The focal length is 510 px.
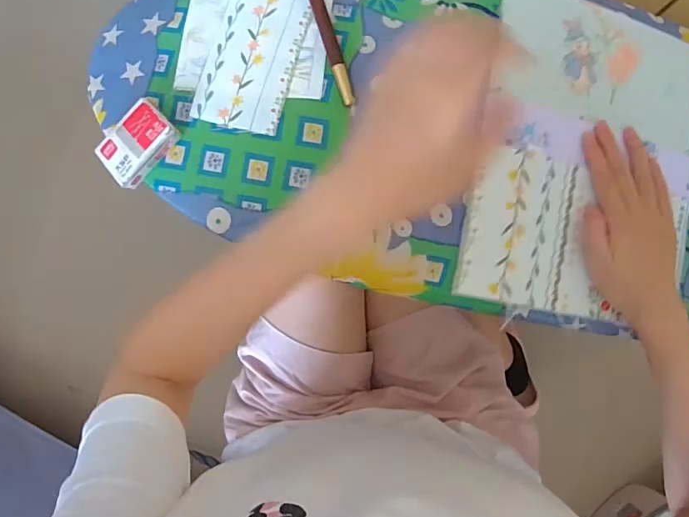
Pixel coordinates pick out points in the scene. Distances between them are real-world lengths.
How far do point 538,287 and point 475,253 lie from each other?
0.196 feet

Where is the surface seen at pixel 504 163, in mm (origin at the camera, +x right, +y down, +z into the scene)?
(125, -73, 382)

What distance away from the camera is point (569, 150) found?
383 mm

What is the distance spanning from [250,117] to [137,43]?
123mm

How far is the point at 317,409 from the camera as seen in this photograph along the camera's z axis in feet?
1.688

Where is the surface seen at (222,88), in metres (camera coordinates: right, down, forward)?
(-0.095, -0.132, 0.376)

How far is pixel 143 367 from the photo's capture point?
33.2cm

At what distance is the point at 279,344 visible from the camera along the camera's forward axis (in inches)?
19.83

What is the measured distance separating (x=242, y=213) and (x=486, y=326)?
47.5 centimetres

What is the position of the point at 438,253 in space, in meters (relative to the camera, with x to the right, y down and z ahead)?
(0.070, -0.004, 0.382)

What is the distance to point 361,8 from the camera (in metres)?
0.377

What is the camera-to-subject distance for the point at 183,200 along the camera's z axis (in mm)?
377

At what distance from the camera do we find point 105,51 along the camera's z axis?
37.7 centimetres

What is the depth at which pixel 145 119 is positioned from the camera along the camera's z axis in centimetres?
35.2

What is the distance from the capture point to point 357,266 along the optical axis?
1.265 feet

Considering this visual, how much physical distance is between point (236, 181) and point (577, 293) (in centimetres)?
28.3

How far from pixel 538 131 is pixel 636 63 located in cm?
12.6
